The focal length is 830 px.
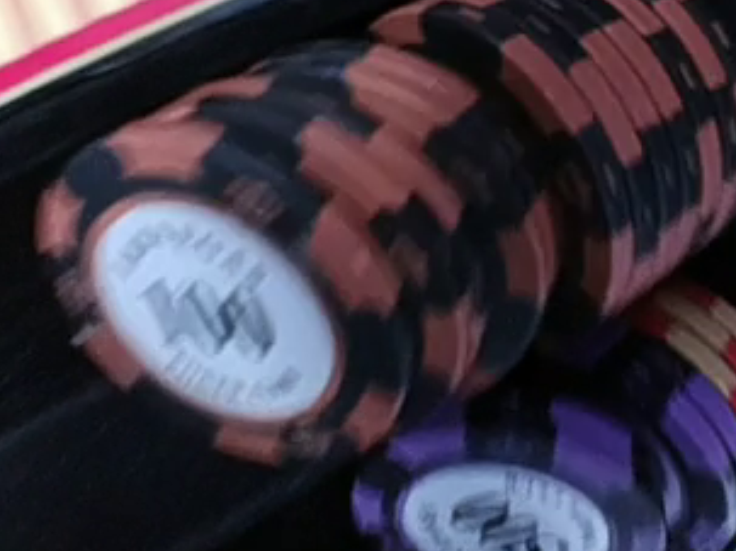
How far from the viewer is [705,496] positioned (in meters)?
0.092

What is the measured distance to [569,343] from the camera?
0.090 metres

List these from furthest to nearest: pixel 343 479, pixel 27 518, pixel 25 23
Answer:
1. pixel 343 479
2. pixel 27 518
3. pixel 25 23

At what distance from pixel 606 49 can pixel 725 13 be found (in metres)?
0.022

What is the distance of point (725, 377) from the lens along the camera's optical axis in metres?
0.090

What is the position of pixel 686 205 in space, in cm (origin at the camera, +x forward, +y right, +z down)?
(7.5, 3.0, -0.7)

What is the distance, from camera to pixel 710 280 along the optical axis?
9.6cm

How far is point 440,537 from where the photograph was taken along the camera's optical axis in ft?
0.336

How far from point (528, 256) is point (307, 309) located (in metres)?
0.020

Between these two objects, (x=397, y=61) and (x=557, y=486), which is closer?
(x=397, y=61)

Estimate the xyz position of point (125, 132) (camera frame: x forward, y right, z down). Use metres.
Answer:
(0.069, -0.021, -0.012)

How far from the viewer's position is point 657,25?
0.240 ft

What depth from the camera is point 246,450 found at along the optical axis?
0.090 m

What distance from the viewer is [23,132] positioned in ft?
0.219

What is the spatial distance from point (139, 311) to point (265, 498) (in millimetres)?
26

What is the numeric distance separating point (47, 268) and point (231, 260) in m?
0.025

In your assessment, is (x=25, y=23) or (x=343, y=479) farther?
(x=343, y=479)

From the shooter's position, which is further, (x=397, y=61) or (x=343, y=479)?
(x=343, y=479)

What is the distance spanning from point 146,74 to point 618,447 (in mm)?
63

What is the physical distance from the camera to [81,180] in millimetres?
72

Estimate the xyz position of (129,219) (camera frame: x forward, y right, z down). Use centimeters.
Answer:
(7.3, -2.2, -0.5)

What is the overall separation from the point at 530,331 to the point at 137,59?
0.143ft

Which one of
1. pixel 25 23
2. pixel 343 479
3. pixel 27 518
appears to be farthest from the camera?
pixel 343 479
